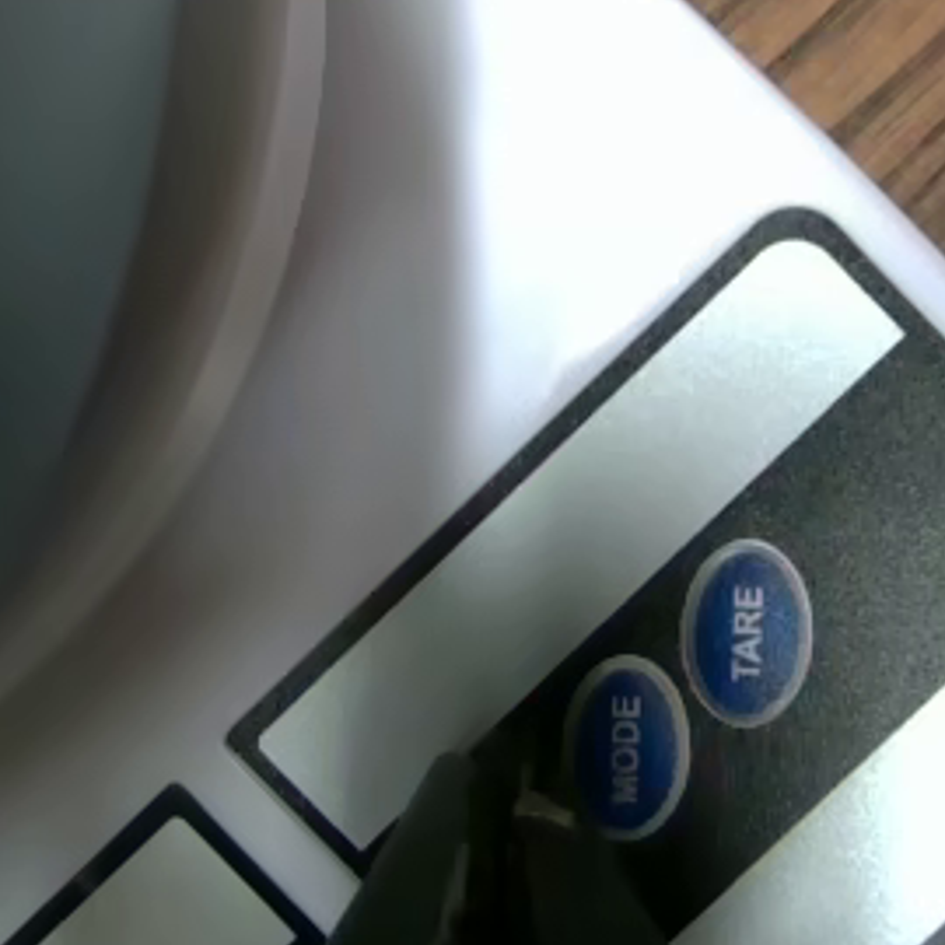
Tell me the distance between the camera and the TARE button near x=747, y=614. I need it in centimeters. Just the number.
9.6
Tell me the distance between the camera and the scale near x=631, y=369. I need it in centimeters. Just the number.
9.7
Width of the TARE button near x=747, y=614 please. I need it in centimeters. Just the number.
1.1
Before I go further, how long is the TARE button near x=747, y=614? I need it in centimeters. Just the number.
1.6
